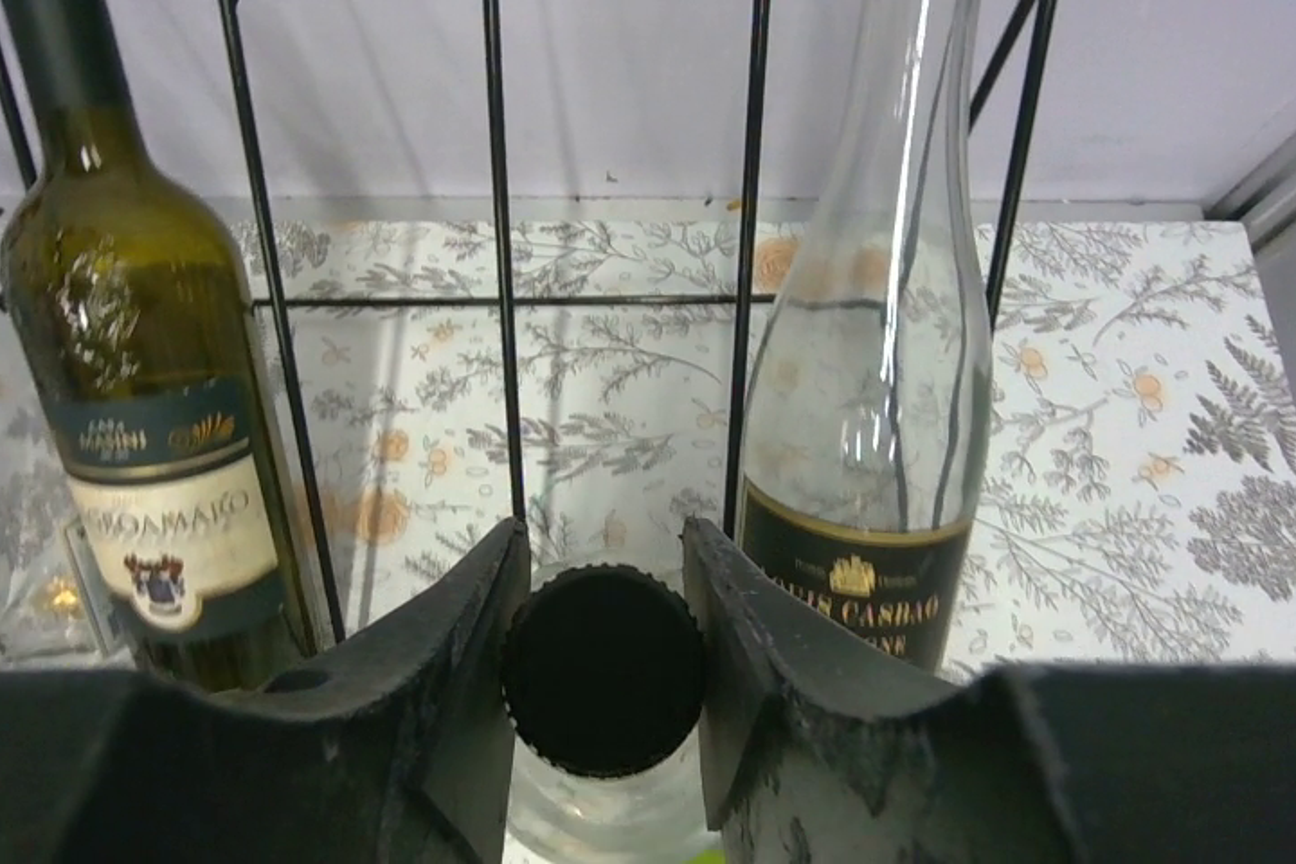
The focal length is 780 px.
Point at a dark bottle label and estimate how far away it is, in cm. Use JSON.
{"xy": [155, 450], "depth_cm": 26.2}
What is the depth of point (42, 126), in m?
0.240
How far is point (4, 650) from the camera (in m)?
0.317
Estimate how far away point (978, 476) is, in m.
0.249
